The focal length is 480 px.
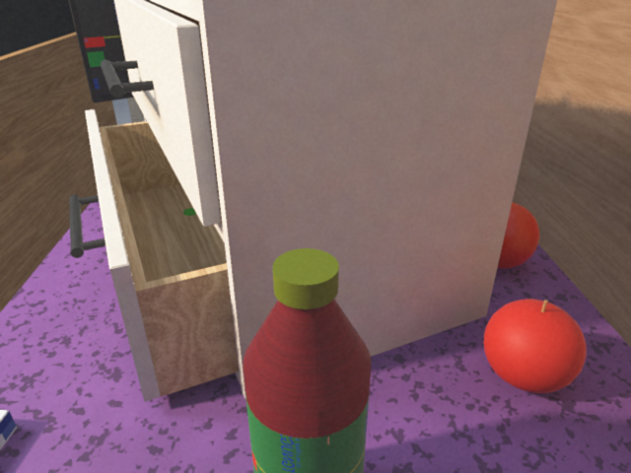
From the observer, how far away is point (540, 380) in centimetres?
36.0

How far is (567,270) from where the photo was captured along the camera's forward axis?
2.388ft

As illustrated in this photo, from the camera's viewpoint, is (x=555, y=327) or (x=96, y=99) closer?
(x=555, y=327)

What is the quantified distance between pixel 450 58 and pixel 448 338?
0.254 m

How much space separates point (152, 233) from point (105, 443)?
0.964 feet

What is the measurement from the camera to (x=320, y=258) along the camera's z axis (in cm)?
22.1

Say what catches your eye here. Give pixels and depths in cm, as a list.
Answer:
- bottle (307,374): 21.5 cm

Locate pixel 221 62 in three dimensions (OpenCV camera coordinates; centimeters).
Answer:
(-5.1, -9.5, 25.9)

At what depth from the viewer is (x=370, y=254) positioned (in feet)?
1.219

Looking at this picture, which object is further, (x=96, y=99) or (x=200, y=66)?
(x=96, y=99)

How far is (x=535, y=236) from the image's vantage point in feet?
1.692

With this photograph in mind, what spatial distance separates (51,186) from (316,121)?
1114mm

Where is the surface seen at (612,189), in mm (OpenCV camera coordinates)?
(386, -61, 619)

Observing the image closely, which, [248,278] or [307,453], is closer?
[307,453]

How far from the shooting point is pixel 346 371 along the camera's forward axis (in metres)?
0.222

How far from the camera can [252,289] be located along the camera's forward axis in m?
0.339

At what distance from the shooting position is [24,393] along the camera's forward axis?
1.289 feet

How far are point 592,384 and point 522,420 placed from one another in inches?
3.16
